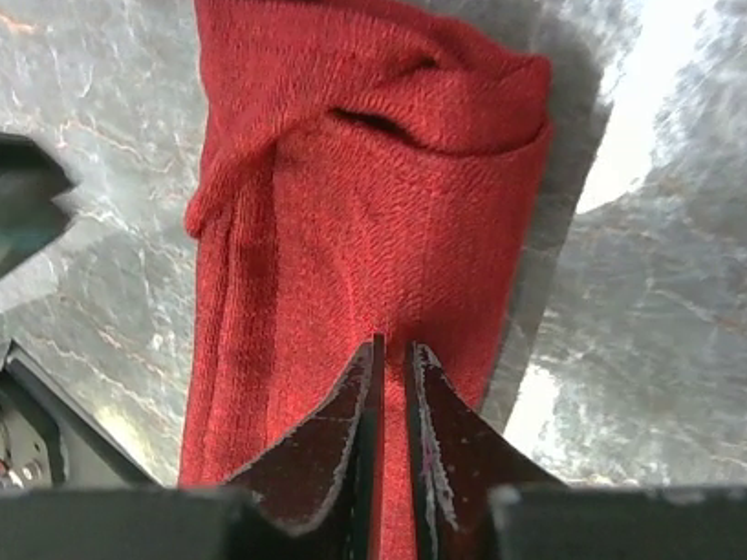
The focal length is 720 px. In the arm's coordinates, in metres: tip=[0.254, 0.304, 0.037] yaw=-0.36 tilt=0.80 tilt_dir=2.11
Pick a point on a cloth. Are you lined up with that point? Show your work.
Cloth: at (376, 147)
Spot straight below the gripper: (396, 357)
Gap right in the image ~ -0.004 m
Gap up in the image ~ 0.044 m
Image right, in the arm's axes = (cos(yaw), sin(yaw)) = (cos(-0.36), sin(-0.36)) = (0.936, -0.352)
Image up, in the arm's axes = (-sin(yaw), cos(yaw)) = (0.352, 0.936)
Move = gap right * image right + gap up * image up = -0.004 * (0.936, -0.352) + 0.044 * (0.352, 0.936) = (0.012, 0.043) m
New position = tip + move = (0.254, 0.304) + (0.012, 0.043) = (0.266, 0.347) m
Length of the move = sqrt(0.012**2 + 0.043**2) = 0.045 m
Lined up (within 0.02 m)? 0.045 >= 0.02, so no
